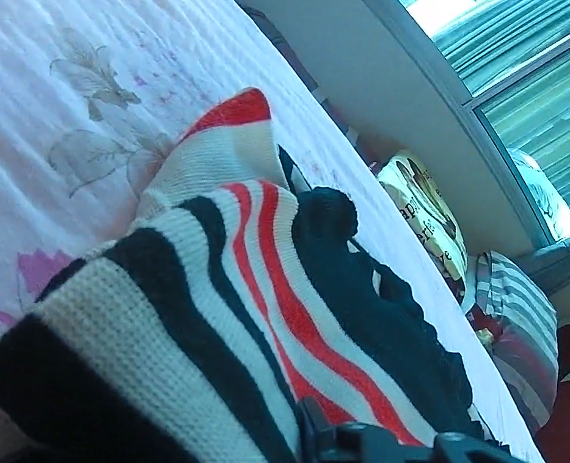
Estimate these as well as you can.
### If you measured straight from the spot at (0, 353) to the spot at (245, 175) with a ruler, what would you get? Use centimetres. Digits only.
16.6

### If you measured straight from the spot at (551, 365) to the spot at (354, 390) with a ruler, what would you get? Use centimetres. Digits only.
152.4

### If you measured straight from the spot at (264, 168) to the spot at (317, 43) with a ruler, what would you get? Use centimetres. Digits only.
168.2

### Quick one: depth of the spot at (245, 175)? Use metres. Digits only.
0.220

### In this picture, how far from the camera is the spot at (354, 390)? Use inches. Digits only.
7.7

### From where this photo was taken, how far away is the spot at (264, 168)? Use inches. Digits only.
9.3

